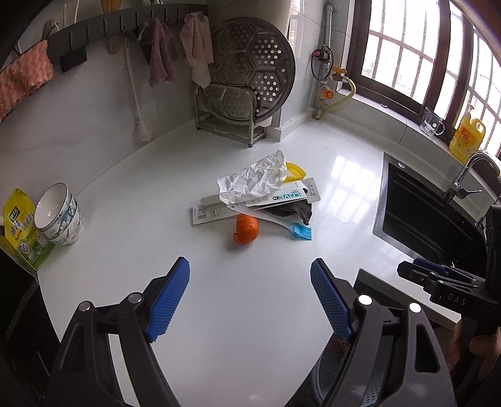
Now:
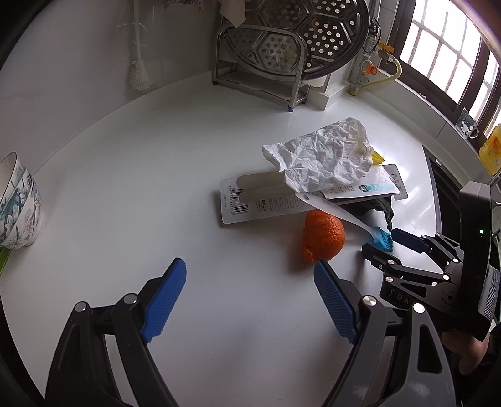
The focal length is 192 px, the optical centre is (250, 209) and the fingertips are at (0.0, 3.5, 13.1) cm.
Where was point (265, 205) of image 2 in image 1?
[215, 213]
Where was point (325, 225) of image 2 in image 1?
[243, 221]
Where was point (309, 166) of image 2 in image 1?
[238, 188]
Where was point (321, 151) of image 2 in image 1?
[250, 178]
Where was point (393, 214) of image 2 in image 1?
[311, 213]
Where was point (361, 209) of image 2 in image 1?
[280, 211]
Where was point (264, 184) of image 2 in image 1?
[215, 201]
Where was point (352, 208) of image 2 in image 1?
[271, 211]
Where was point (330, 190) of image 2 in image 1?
[251, 201]
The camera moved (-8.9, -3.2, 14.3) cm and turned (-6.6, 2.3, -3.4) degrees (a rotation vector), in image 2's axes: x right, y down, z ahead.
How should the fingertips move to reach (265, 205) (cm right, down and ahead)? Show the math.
Match in image 1: (215, 213)
Lens distortion: small
Without the rotation = (215, 213) rotated by (6.6, -2.3, 3.4) degrees = (207, 188)
Shift in x = 207 − 265 = -58 px
Pixels from centre = 207 − 250 = -43 px
Depth = (focal length × move right − pixels from centre × move ahead) / shift = (192 × (-8.9) − (-43) × 14.3) / (-58) = (-1708.8 − (-614.9)) / (-58) = -1093.9 / (-58) = 18.9 cm
Right of the camera = (x − centre x) × depth / focal length = (265 − 250) × 18.9 / 192 = 1.5 cm
Down from the camera = (y − centre y) × depth / focal length = (205 − 209) × 18.9 / 192 = -0.4 cm
From the fingertips = (right, down, depth) − fingertips = (1.5, -0.4, 18.9) − (0.0, 3.5, 13.1) = (1.5, -3.9, 5.8) cm
Would the fingertips close on that exact spot? no
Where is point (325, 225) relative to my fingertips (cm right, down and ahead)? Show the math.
Match in image 1: (243, 221)
Lens distortion: small
Without the rotation = (243, 221) rotated by (6.6, -2.3, 3.4) degrees = (235, 198)
Shift in x = 235 − 325 = -90 px
Pixels from centre = 235 − 250 = -15 px
Depth = (focal length × move right − pixels from centre × move ahead) / shift = (192 × (-8.9) − (-15) × 14.3) / (-90) = (-1708.8 − (-214.5)) / (-90) = -1494.3 / (-90) = 16.6 cm
Right of the camera ≈ 6.9 cm
Down from the camera ≈ 1.5 cm
From the fingertips = (right, down, depth) − fingertips = (6.9, 1.5, 16.6) − (0.0, 3.5, 13.1) = (6.9, -2.0, 3.5) cm
Would the fingertips close on that exact spot? no
